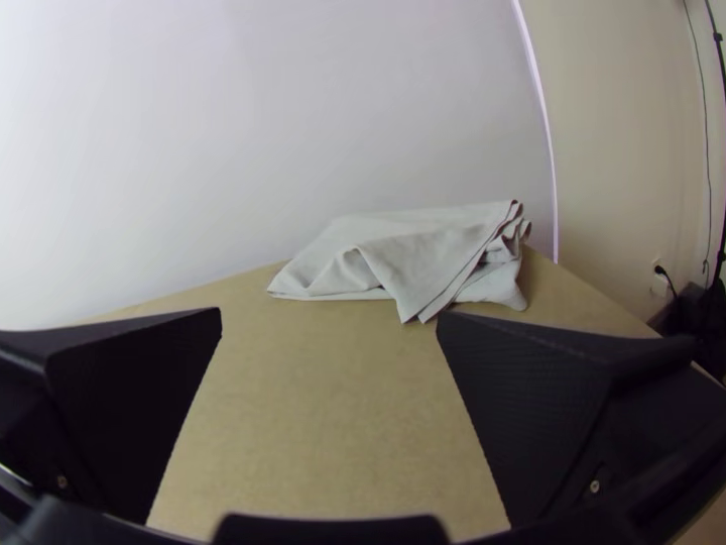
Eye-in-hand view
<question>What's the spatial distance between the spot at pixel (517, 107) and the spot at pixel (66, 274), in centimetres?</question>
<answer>96.6</answer>
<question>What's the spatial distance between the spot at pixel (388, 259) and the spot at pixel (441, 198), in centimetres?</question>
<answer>29.6</answer>
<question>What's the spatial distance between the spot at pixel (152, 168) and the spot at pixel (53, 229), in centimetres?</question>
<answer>27.4</answer>
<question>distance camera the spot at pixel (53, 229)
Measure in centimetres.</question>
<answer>47.7</answer>
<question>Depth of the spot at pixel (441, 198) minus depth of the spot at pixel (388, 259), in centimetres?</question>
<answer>24.6</answer>
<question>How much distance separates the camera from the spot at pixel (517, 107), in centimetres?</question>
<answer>56.3</answer>
